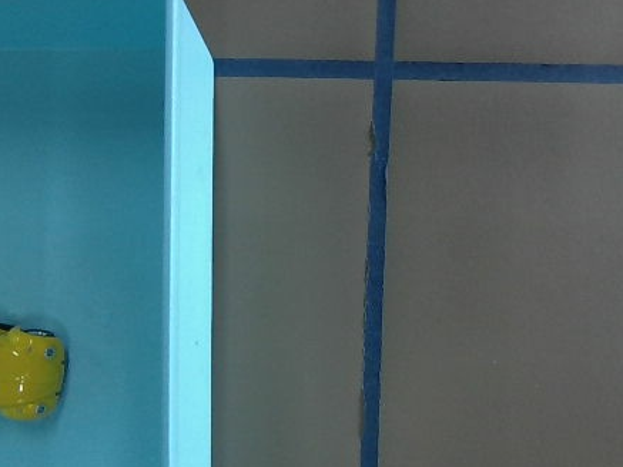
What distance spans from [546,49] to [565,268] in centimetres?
12.3

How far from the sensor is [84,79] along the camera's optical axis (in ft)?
1.255

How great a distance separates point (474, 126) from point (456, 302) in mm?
100

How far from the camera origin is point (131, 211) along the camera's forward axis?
38.1cm

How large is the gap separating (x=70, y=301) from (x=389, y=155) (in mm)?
201

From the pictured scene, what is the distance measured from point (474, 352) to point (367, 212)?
0.101 meters

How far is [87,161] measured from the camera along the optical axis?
1.256ft

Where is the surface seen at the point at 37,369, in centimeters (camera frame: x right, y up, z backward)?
(-15.0, -7.5, -36.4)

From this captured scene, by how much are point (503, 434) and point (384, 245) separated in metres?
0.129

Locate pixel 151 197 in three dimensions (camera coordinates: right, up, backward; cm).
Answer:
(-9.1, 2.0, -38.0)

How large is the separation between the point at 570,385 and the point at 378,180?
0.526ft

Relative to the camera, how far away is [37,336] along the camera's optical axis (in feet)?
1.219

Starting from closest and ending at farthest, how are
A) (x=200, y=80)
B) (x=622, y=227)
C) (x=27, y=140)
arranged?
1. (x=200, y=80)
2. (x=622, y=227)
3. (x=27, y=140)

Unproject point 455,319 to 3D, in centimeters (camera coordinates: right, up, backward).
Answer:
(8.2, -4.9, -37.1)

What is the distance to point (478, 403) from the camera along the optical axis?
1.213ft

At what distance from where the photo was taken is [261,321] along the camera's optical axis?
1.250 feet

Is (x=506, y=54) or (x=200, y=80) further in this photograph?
(x=506, y=54)

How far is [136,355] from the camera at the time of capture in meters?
0.381

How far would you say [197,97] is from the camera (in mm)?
331

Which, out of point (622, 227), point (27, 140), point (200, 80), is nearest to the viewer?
point (200, 80)

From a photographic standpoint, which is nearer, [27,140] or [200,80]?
[200,80]

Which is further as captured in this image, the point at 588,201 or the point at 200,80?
the point at 588,201

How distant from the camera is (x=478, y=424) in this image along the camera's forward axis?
14.55 inches
